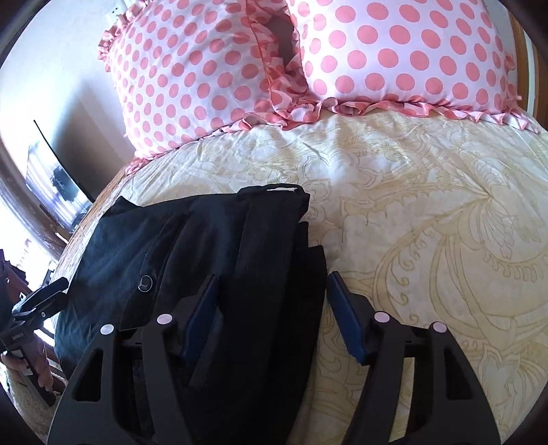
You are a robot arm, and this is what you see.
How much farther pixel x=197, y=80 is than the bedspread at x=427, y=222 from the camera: 17.7cm.
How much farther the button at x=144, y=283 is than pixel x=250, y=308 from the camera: 3.6cm.
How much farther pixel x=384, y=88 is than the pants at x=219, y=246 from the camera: 8.6cm.
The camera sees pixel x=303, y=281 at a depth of 11.4cm.
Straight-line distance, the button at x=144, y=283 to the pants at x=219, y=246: 7.0cm.
